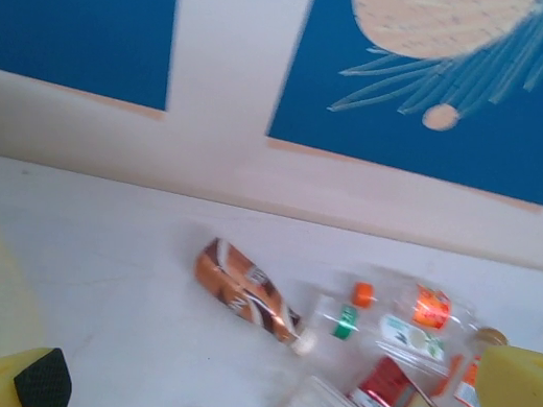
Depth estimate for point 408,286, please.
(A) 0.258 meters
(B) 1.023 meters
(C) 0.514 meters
C
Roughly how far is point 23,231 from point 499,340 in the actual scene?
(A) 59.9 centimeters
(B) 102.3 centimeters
A
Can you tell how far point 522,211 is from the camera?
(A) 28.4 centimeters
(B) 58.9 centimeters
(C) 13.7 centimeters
B
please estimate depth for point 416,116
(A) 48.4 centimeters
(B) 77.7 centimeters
A
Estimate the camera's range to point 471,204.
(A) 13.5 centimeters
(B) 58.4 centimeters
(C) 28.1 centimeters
B
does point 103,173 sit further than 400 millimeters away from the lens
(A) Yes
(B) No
A
